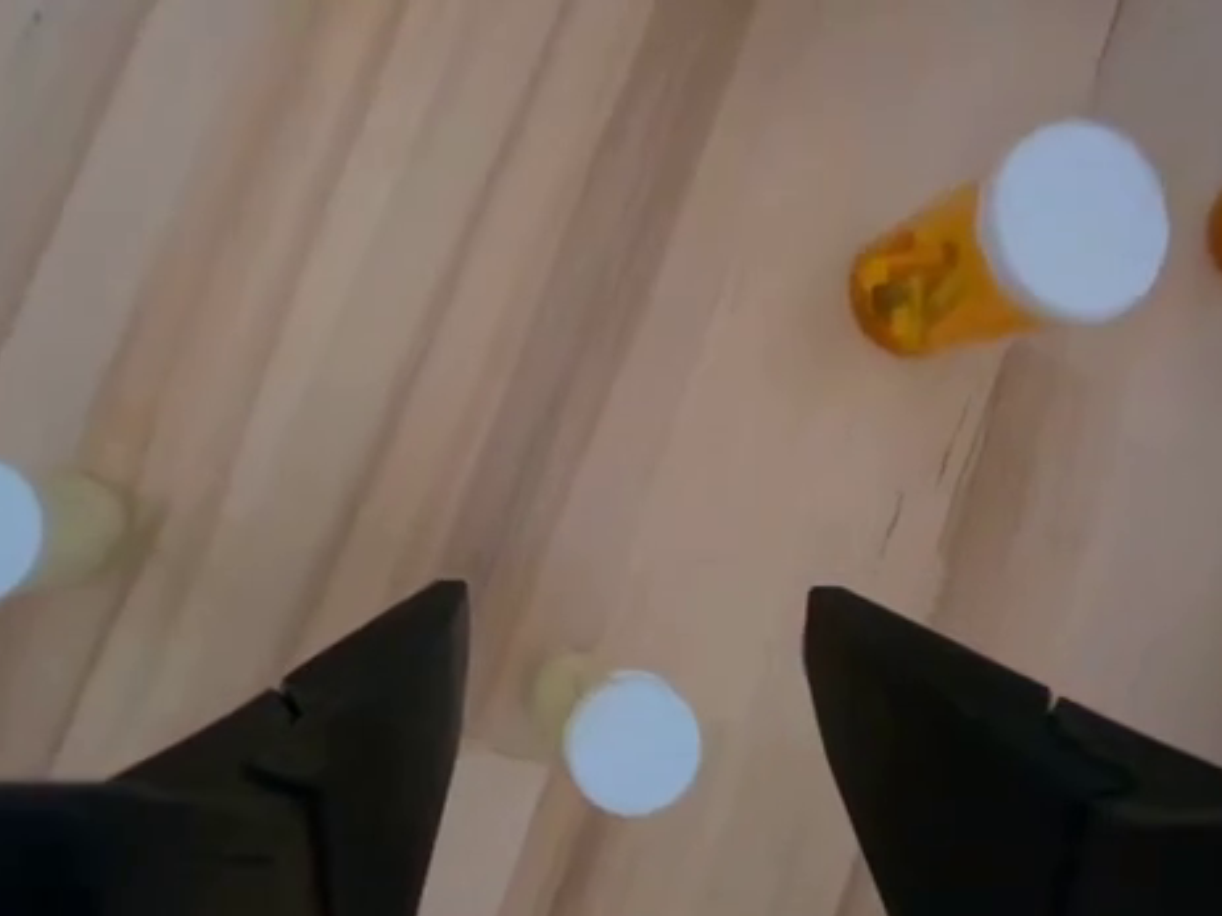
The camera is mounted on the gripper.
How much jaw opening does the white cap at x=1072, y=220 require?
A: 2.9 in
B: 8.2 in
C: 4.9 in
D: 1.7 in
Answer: D: 1.7 in
